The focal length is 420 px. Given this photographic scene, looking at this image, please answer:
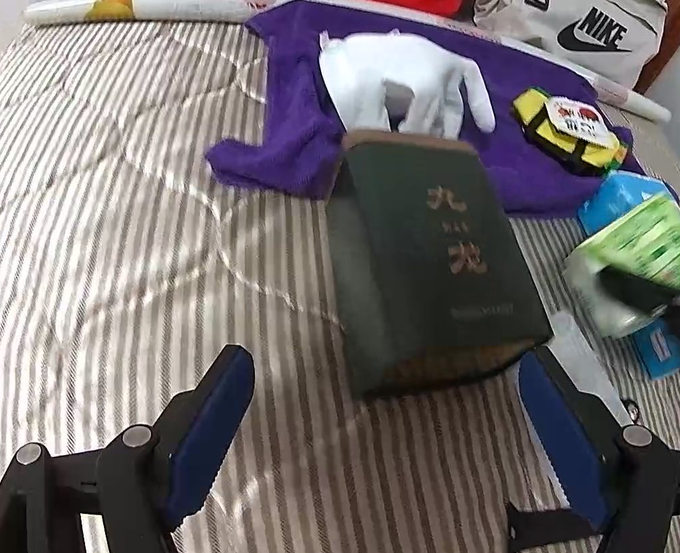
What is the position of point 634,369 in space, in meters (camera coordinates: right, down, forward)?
(0.211, 0.073, 0.241)

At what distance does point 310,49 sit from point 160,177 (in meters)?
0.14

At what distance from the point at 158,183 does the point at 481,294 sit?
192mm

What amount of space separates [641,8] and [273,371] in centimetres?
67.7

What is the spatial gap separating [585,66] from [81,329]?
24.10 inches

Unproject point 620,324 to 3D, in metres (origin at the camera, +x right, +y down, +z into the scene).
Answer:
(0.140, 0.027, 0.174)

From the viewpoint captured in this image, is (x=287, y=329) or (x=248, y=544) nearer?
(x=248, y=544)

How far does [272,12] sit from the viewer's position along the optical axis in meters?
0.30

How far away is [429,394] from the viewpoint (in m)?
0.20

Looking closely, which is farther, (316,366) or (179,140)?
(179,140)

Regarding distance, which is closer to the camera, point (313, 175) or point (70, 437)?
point (70, 437)

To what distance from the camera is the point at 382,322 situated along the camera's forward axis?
15.7 cm

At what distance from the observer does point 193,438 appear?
7.9cm

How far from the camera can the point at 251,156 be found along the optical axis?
219mm

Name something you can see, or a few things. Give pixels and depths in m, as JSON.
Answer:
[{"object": "white glove", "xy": [408, 77], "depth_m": 0.197}, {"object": "grey Nike bag", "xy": [577, 10], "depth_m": 0.383}, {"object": "yellow pouch", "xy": [570, 125], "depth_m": 0.314}, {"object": "purple towel", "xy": [293, 138], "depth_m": 0.220}, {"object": "dark green box", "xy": [428, 246], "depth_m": 0.170}]

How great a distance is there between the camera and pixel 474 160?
20.9 centimetres

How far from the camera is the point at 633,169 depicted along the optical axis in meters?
0.33

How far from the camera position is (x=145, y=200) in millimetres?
223
